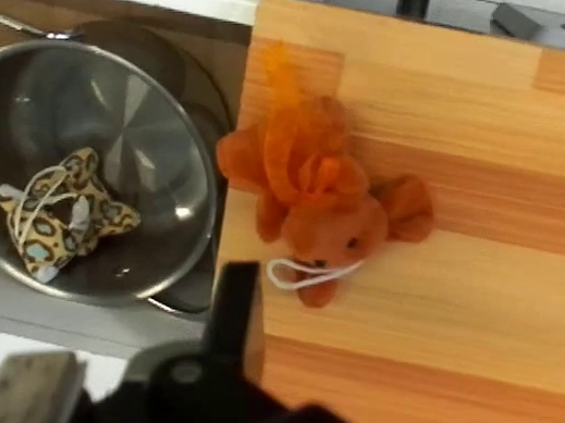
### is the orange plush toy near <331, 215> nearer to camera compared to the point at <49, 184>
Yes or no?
Yes

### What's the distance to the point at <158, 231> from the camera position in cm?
43.0

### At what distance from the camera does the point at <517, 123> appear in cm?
29.4

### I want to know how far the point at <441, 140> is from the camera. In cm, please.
30.2

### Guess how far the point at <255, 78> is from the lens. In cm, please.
30.9

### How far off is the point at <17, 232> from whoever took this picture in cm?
39.7

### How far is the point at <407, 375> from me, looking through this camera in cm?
33.4

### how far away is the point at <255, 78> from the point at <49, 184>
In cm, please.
14.7

